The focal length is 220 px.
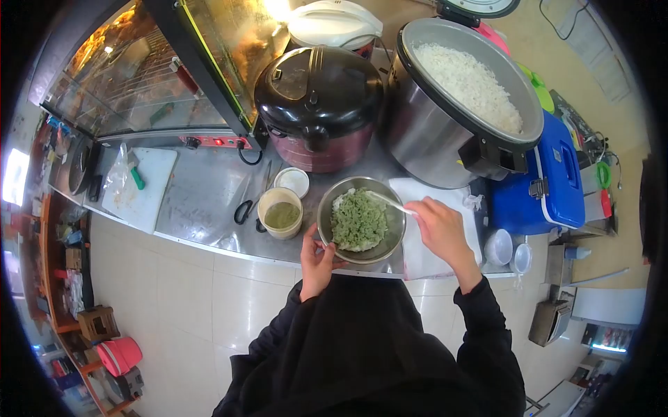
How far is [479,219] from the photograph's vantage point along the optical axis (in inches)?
21.14

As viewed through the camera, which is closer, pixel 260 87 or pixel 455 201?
pixel 260 87

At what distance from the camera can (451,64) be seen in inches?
16.37

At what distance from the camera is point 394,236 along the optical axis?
48.1cm

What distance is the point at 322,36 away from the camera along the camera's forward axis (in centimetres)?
46.4

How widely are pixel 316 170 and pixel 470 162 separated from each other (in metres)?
0.382

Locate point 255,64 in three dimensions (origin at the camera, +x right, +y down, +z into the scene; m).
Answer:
(-0.190, -0.368, 0.441)

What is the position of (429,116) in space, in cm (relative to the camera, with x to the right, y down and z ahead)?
(21.3, -19.2, 39.3)

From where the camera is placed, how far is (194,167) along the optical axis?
57.2 cm

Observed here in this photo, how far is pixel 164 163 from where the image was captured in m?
0.554

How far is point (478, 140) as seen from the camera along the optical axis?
0.266 m

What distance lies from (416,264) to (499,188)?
33.3cm

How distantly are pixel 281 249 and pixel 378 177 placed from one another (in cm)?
32.1

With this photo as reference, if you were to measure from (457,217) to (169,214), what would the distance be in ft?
2.433

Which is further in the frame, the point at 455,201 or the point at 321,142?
the point at 455,201

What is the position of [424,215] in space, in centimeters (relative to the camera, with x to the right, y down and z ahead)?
(16.0, 1.4, 33.8)

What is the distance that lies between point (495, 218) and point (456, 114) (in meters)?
0.425

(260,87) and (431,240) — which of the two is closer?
(431,240)

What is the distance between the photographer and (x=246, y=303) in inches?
59.16

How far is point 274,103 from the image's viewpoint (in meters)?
0.384

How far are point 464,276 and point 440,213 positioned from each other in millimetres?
122
